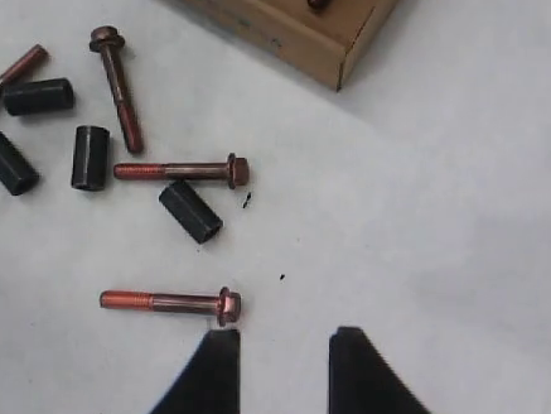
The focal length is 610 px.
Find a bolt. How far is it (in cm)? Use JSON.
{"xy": [107, 43], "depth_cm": 34.3}
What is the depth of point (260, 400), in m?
0.32
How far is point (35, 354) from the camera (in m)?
0.32
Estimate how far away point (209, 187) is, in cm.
33.7
